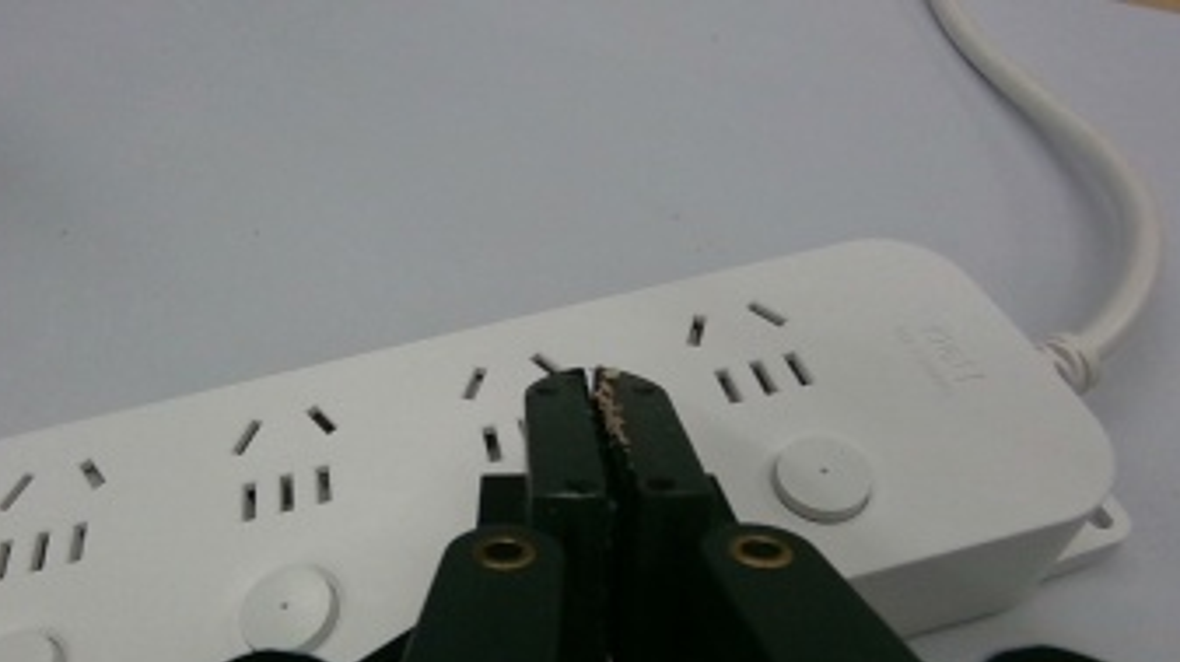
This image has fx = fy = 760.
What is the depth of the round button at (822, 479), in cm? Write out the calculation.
Physical span ≈ 1.4 cm
Edge pixels: (775, 479), (870, 479)
Apparent span = 870 - 775 = 95 px
Depth = focal length * physical span / apparent span = 760 * 1.4 / 95 = 11.2 cm
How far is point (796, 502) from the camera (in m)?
0.114
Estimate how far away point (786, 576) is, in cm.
6.6
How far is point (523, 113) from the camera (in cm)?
26.5
